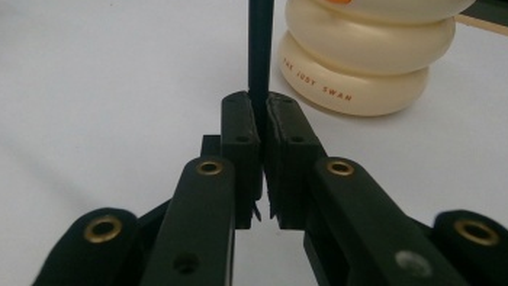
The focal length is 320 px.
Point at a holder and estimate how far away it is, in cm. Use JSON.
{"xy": [379, 31], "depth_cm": 16.4}
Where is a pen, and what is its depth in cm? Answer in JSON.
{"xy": [260, 18], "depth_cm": 7.8}
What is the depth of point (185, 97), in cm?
21.2
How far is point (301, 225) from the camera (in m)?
0.08
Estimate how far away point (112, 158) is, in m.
0.17
